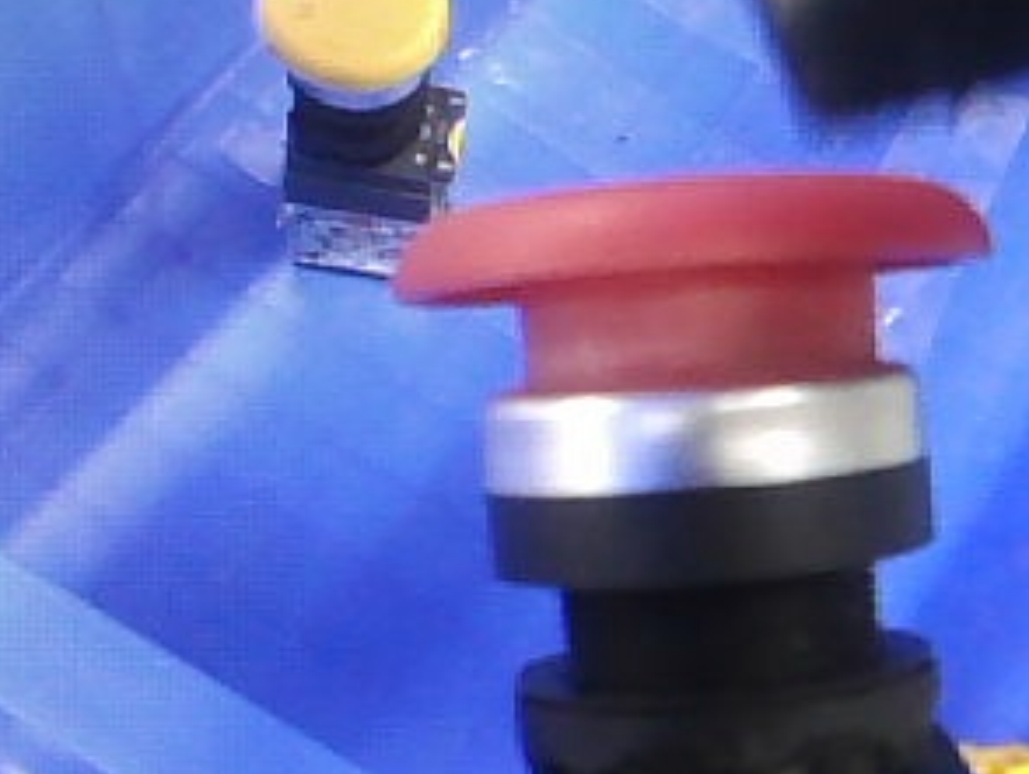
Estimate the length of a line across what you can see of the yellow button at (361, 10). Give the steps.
Actual size ≈ 3.8 cm
Opposite edges: (257, 10), (449, 10)
Size in pixels = 449 - 257 = 192 px
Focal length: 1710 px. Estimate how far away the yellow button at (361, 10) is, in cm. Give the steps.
Distance = focal length × actual size / size in pixels = 1710 × 3.8 / 192 = 33.8 cm
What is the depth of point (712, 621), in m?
0.105
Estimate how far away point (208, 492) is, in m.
0.382
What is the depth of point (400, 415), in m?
0.398
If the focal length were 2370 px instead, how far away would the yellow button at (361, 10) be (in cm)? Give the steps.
Distance = focal length × actual size / size in pixels = 2370 × 3.8 / 192 = 46.9 cm
